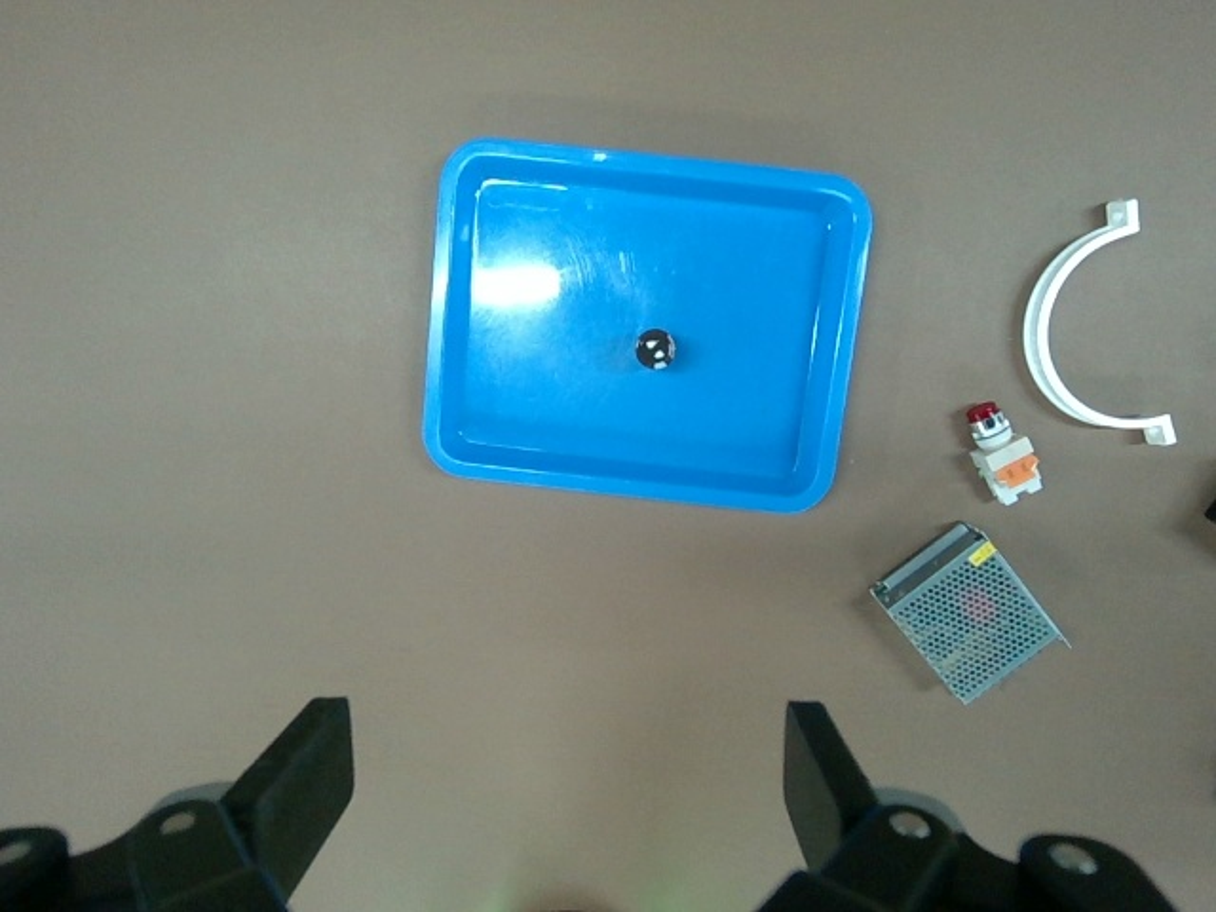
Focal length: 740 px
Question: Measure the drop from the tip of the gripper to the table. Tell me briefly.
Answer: The tips are 0.460 meters up.

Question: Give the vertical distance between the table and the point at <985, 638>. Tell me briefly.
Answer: Its height is 0.036 meters.

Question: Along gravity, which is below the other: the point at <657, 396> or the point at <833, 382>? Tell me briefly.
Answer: It's the point at <657, 396>.

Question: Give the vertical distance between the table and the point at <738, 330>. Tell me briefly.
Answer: It's 0.000 meters up.

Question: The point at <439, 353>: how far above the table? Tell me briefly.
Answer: It's 0.023 meters up.

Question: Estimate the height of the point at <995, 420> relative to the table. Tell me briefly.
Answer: It's 0.022 meters up.

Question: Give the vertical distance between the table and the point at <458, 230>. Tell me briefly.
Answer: It's 0.016 meters up.

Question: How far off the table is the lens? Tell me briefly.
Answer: The camera is at 0.612 meters.

